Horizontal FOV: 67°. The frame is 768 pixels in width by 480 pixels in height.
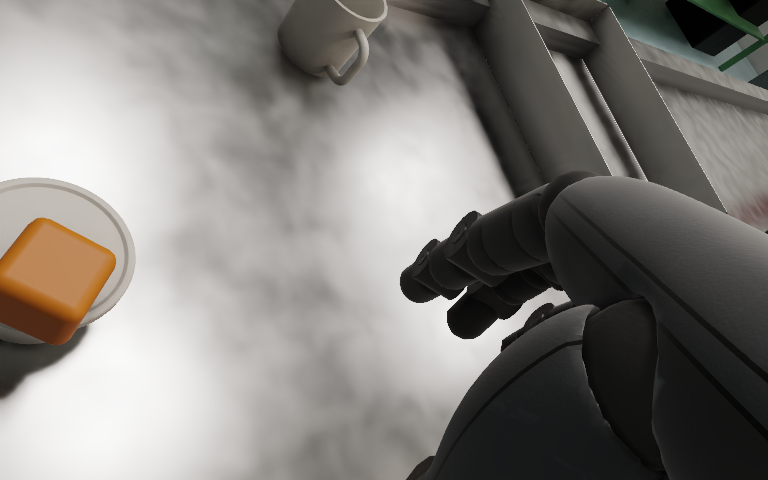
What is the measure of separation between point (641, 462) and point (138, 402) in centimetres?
39.8

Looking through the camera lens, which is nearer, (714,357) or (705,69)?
(714,357)

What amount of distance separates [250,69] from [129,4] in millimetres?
128

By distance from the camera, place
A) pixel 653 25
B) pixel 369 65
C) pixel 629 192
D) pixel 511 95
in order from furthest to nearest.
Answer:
pixel 653 25, pixel 511 95, pixel 369 65, pixel 629 192

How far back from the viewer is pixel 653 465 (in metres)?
0.080

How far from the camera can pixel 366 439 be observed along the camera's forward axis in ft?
1.658

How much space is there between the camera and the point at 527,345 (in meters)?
0.091

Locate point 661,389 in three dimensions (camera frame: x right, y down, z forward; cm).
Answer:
(3.4, 1.9, 7.2)

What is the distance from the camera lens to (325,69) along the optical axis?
668 millimetres

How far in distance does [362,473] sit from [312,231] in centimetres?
22.8

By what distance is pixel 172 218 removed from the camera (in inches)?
19.30

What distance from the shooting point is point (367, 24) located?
62.4 cm

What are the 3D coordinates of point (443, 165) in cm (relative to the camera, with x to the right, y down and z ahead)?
(7.7, -9.7, 75.7)

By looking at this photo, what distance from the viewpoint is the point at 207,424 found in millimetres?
431

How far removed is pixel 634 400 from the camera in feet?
0.254

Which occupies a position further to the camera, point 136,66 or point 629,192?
point 136,66

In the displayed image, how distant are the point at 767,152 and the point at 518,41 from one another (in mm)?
1341

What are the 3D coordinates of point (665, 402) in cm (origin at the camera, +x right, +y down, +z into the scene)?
(3.4, 2.0, 7.1)

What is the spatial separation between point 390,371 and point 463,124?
0.415 metres

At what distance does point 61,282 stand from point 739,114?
2.031 metres

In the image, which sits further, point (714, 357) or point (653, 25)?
point (653, 25)

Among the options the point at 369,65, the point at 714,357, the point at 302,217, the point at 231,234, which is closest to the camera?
the point at 714,357

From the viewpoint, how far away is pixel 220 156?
1.803ft
